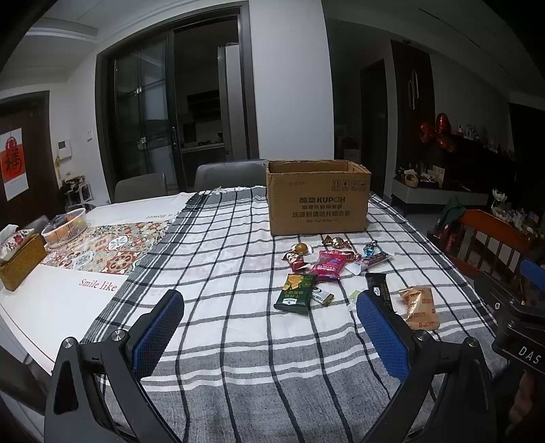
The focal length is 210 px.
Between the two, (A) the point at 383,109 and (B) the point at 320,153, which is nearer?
(B) the point at 320,153

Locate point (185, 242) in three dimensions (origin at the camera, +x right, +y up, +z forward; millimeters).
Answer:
(-212, -28, 499)

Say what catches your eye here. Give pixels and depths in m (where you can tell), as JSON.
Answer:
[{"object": "woven tissue box", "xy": [20, 259]}, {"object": "checked tablecloth", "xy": [221, 273], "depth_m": 0.386}, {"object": "white wire basket", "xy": [65, 227]}, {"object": "glossy green packet", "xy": [295, 298], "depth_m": 0.295}, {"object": "open-topped corrugated cardboard box", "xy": [318, 198], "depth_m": 0.444}, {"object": "crinkled pink packet", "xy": [330, 264], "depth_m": 0.351}]

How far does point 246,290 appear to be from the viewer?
0.341 meters

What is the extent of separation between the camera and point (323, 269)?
34.9cm

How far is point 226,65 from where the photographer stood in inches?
53.61

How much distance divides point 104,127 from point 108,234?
1.679 m

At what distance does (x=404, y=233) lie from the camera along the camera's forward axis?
0.462 meters

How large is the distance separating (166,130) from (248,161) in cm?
114.6

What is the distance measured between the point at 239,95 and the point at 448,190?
2672 mm

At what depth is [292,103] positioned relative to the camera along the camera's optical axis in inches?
53.32

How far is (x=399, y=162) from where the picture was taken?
2.225 metres

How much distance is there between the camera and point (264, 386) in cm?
19.0

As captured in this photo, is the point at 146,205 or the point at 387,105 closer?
the point at 146,205

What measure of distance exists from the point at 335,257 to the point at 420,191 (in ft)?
7.810

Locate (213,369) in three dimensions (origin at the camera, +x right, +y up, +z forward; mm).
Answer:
(-70, -169, 209)

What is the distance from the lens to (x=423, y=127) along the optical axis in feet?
6.151

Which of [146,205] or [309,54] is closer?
[146,205]
